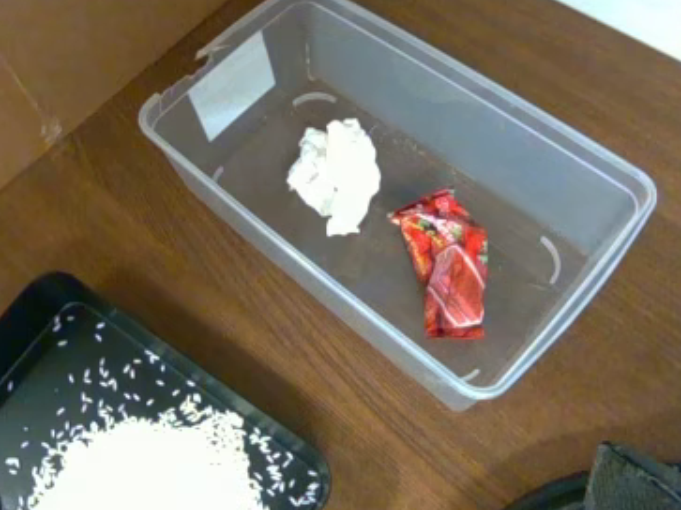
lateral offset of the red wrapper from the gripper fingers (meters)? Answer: Right: 0.104 m.
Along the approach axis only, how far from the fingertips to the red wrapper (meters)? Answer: 0.335 m.
